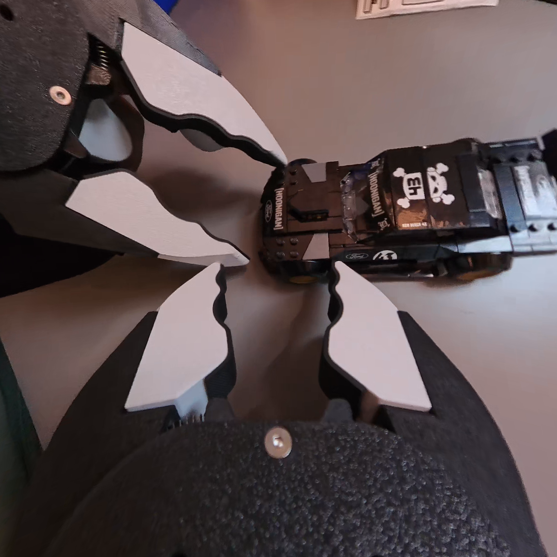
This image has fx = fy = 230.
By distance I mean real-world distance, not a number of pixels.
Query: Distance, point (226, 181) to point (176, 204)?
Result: approx 0.046 meters
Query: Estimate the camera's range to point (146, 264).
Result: It's about 0.188 meters away.
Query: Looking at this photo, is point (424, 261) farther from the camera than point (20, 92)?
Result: Yes.
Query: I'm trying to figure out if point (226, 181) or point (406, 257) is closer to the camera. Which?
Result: point (406, 257)
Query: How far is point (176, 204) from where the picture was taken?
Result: It's 0.197 meters away.
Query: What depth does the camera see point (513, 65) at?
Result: Depth: 0.171 meters.
